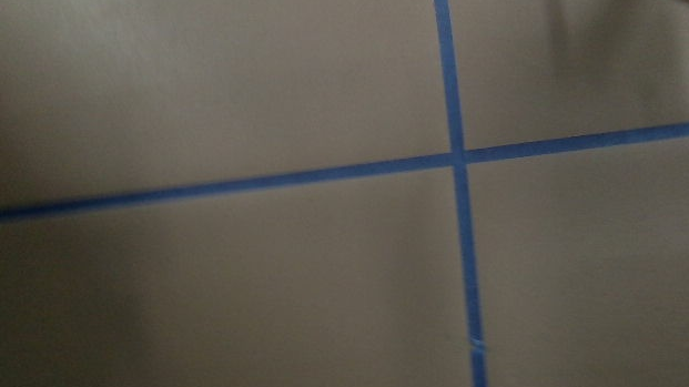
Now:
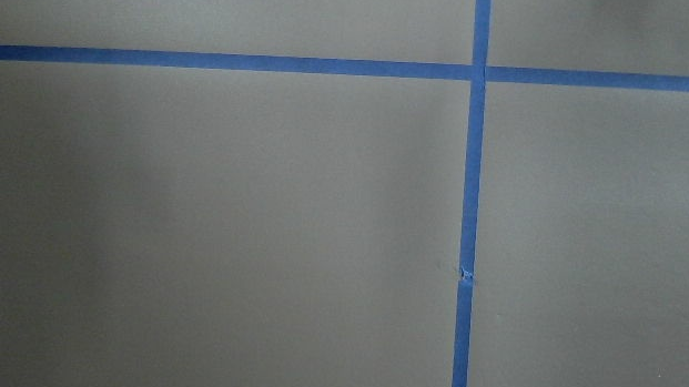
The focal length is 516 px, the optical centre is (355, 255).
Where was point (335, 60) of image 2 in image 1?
[327, 167]
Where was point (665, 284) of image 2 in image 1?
[671, 327]
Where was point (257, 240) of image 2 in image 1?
[281, 336]
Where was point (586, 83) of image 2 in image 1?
[560, 150]
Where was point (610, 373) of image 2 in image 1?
out of view
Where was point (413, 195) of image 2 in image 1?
[415, 277]
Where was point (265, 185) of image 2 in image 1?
[281, 286]
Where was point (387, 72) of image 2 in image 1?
[375, 170]
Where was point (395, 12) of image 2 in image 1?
[374, 116]
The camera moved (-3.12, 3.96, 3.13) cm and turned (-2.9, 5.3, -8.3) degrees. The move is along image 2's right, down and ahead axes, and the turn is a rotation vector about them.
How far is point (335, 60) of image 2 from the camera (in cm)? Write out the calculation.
Same point in image 1: (327, 167)
Lens distortion: small
With the camera's turn undone = (327, 167) rotated by (2.9, -5.3, 8.3) degrees = (294, 132)
Disparity in y = 132 - 60 = 72 px
Pixels from centre = 132 - 255 = -123 px
Depth = (focal length * move down - pixels from centre * move ahead) / disparity = (516 * 3.96 - (-123) * 3.13) / 72 = (2043.36 - (-384.99)) / 72 = 2428.35 / 72 = 33.7 cm
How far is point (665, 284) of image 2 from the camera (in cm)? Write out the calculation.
Same point in image 1: (671, 327)
Lens distortion: small
With the camera's turn undone = (671, 327) rotated by (2.9, -5.3, 8.3) degrees = (596, 337)
Disparity in x = 596 - 665 = -69 px
Pixels from centre = 596 - 355 = 241 px
Depth = (focal length * move right - pixels from centre * move ahead) / disparity = (516 * (-3.12) - 241 * 3.13) / (-69) = (-1609.92 - 754.33) / (-69) = -2364.25 / (-69) = 34.3 cm
